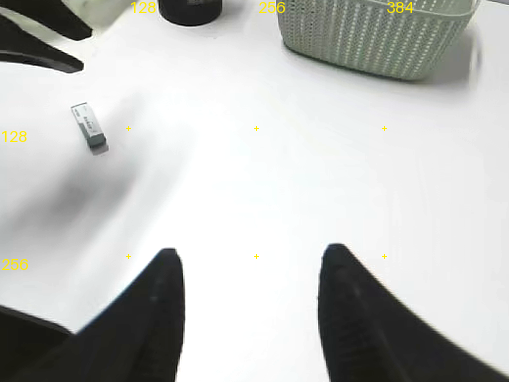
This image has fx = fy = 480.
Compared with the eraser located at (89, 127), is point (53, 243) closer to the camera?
yes

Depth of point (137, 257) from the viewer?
around 0.365 m

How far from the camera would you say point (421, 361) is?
around 0.072 m

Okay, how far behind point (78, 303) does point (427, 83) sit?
around 0.157 m

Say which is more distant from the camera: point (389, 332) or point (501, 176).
point (501, 176)

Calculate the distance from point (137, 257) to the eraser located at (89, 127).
around 0.135 m

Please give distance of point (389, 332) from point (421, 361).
around 0.009 m

